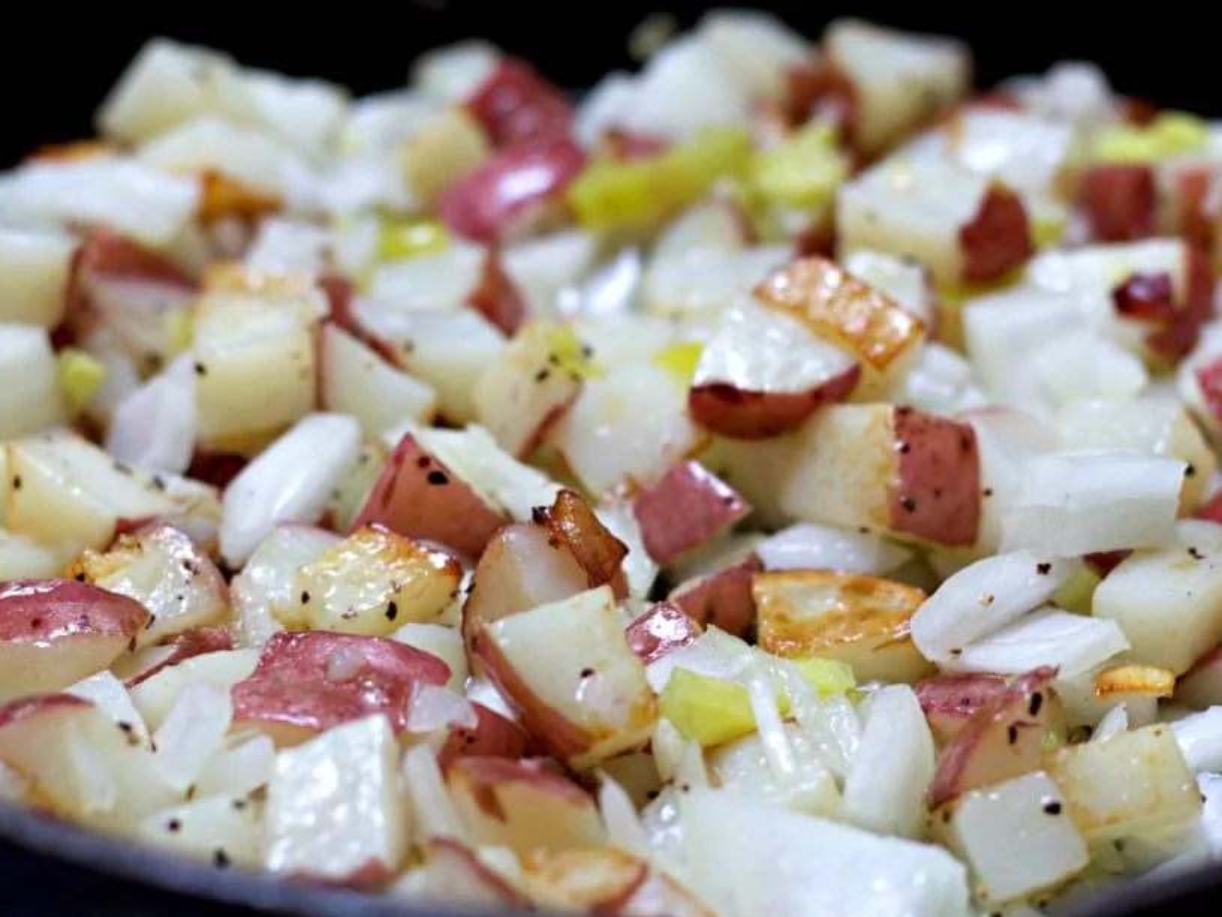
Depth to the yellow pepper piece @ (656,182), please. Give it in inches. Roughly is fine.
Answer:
It's 11 inches away.
